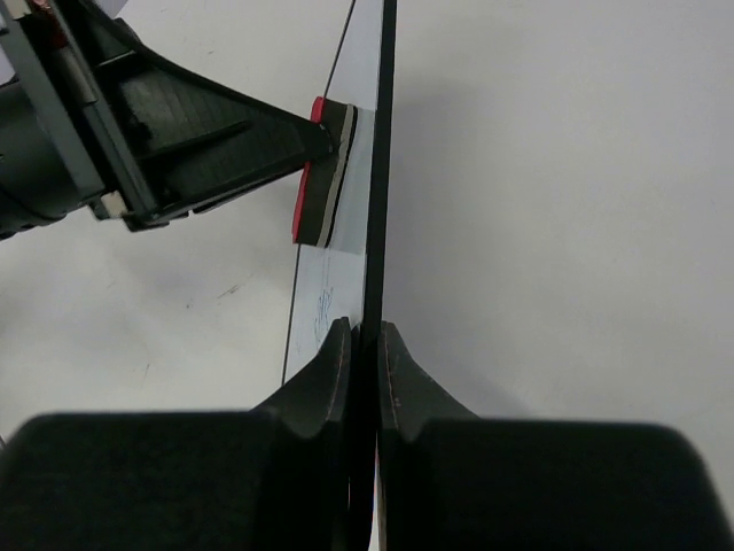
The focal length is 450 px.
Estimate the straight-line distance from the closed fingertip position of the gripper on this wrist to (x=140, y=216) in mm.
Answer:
108

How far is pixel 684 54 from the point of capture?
0.997 ft

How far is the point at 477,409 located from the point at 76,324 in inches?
15.28

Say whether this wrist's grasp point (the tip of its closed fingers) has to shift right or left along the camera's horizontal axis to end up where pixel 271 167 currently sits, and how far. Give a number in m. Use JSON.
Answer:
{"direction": "left", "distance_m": 0.042}

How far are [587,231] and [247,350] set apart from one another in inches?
10.10

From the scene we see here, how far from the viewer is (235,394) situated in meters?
0.336

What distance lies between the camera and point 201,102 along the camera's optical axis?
0.188m

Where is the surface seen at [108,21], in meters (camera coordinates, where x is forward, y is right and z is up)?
(0.172, -0.101, 0.101)

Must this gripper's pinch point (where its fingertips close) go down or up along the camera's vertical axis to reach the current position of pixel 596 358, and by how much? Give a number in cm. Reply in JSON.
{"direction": "down", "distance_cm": 2.7}

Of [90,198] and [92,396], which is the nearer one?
[90,198]

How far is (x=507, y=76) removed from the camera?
35.1 centimetres

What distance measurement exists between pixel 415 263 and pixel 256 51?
1.092 feet

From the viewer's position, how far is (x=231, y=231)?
15.73 inches

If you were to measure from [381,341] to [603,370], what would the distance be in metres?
0.188

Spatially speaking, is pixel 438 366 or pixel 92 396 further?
pixel 92 396

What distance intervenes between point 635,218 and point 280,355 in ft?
0.843

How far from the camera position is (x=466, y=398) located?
27.4 cm

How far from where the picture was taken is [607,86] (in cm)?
31.6

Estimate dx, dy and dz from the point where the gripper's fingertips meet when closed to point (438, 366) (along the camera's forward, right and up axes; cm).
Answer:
(13.8, 4.7, -3.7)

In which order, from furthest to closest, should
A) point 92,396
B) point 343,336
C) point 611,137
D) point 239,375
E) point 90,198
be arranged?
point 92,396
point 239,375
point 611,137
point 90,198
point 343,336

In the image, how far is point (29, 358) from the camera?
439mm

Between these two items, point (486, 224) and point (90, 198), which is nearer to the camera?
point (90, 198)

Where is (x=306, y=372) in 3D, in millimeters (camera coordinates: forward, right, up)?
(98, -14, -20)

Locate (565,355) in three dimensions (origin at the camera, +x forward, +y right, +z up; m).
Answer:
(0.262, 0.116, -0.043)

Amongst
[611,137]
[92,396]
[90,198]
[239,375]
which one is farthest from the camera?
[92,396]

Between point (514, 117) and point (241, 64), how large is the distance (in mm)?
316

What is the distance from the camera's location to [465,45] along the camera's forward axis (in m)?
0.380
